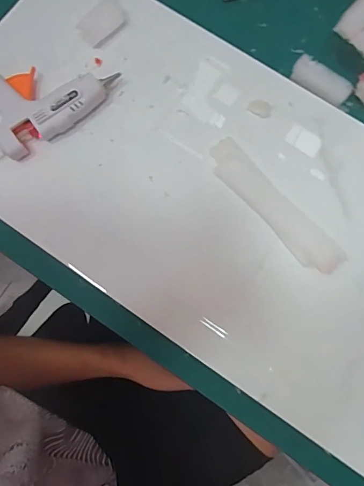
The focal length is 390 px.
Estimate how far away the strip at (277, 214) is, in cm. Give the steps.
Edge pixels: (212, 147), (335, 269)
Actual size ≈ 17.4 cm
Size in pixels = √((335 − 212)² + (269 − 147)²) = 173 px
Distance from the camera = focal length × actual size / size in pixels = 390 × 17.4 / 173 = 39.2 cm
